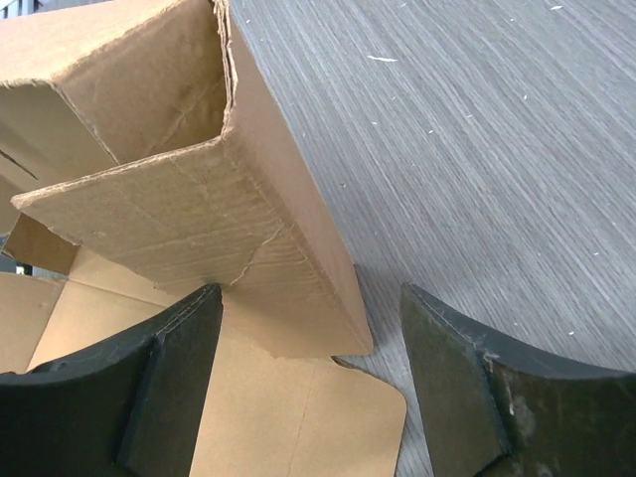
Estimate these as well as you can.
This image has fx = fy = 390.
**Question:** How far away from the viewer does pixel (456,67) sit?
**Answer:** about 282 mm

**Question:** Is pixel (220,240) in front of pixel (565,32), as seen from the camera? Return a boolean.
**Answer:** true

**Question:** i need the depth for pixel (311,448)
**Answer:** about 227 mm

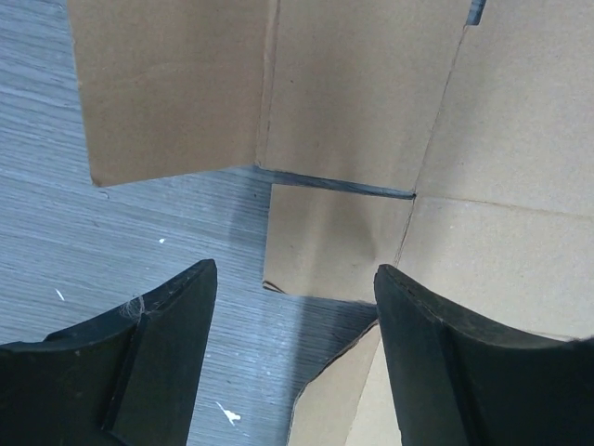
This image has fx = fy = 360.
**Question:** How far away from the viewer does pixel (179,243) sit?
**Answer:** about 165 mm

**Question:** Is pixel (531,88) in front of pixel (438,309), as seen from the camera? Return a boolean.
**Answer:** false

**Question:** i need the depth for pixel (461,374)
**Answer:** about 71 mm

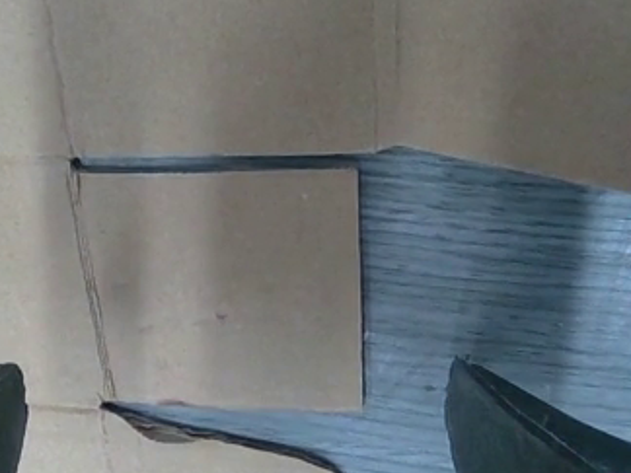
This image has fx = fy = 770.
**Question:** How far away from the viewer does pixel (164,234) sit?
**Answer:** about 156 mm

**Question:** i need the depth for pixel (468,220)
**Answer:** about 145 mm

